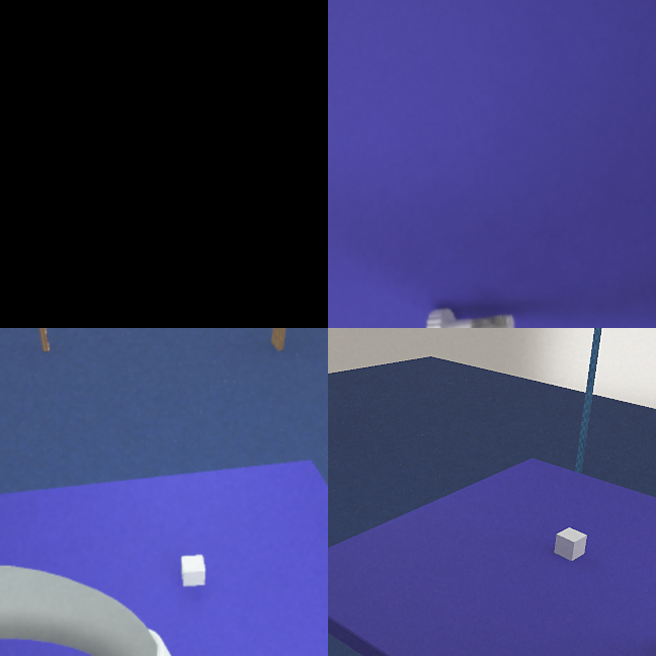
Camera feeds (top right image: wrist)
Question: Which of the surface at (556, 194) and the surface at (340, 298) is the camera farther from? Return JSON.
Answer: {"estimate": "surface at (340, 298)"}

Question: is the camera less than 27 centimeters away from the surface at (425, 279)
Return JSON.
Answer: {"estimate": true}

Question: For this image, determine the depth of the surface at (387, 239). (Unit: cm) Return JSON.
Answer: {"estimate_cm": 10.6}

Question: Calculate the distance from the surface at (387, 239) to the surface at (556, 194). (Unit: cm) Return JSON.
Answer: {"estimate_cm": 4.5}

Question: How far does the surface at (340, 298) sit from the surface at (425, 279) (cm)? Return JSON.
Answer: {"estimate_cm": 3.2}

